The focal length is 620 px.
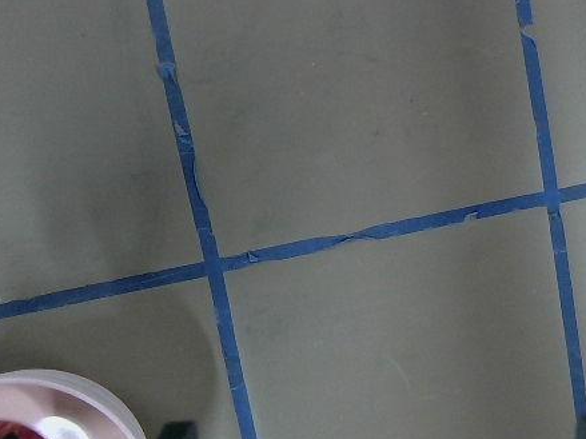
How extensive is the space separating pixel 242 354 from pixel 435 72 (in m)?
0.229

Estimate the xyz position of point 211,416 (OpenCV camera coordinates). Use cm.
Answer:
(-5.5, 13.4, 42.6)

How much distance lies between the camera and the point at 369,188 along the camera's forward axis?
410 millimetres

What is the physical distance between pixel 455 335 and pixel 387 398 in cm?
6.5

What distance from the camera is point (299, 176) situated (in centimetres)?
40.8

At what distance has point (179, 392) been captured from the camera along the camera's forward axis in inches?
16.67

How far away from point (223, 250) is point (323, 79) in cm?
13.0

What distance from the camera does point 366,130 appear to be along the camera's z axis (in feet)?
1.330

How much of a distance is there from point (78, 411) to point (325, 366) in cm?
15.7

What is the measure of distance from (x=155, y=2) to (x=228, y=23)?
0.153 feet

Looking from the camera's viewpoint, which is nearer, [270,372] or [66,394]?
[66,394]

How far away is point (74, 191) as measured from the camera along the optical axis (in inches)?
15.90

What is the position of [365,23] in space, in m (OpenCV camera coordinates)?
(0.047, -0.128, 0.397)

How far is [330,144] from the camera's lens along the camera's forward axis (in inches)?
15.98

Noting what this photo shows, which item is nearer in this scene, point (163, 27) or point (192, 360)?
point (163, 27)

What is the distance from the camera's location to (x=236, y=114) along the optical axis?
401 mm

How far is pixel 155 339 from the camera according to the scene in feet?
1.371

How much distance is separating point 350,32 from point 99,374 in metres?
0.279

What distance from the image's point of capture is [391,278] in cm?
41.9

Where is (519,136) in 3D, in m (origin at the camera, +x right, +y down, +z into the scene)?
(0.155, -0.057, 0.410)
